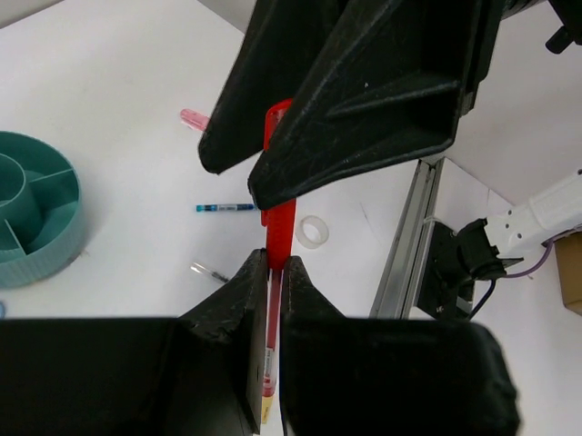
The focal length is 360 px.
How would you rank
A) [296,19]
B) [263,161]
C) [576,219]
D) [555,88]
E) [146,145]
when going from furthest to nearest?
1. [555,88]
2. [146,145]
3. [576,219]
4. [296,19]
5. [263,161]

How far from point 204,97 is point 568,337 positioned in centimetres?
85.0

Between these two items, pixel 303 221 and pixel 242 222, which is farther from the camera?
pixel 303 221

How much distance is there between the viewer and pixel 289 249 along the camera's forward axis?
0.141 m

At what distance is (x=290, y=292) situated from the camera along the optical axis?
3.88 inches

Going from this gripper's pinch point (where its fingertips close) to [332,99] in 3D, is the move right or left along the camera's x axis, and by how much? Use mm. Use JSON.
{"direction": "right", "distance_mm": 19}

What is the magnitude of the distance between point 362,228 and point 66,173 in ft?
1.468

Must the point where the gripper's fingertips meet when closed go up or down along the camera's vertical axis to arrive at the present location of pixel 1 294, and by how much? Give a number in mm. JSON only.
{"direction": "down", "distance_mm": 63}

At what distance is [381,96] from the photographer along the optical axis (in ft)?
0.388

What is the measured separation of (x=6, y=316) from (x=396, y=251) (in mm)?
558

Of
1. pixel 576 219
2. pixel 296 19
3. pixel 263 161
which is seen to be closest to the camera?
pixel 263 161

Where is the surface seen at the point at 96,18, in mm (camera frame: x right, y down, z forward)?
(-330, -345, 600)

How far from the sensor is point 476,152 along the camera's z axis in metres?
0.777

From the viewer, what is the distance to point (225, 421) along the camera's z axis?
0.211 ft

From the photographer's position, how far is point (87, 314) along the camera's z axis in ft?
1.327

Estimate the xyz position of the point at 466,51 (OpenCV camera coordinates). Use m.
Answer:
(0.057, -0.055, 0.115)

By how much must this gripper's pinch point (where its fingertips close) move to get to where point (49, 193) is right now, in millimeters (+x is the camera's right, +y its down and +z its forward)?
(-256, -47, 234)

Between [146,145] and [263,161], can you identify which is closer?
[263,161]

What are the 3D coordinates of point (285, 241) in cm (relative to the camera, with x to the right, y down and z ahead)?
(-0.2, 0.8, 13.8)

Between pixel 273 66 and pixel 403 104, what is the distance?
5.1 centimetres

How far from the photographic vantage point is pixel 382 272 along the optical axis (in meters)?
0.603

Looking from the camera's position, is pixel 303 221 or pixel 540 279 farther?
pixel 540 279

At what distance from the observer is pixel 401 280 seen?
61.4 centimetres

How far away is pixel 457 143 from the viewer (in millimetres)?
782

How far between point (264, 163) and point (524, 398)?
71.4 centimetres

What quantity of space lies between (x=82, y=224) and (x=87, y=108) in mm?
217

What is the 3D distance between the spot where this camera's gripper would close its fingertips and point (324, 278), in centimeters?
41.3
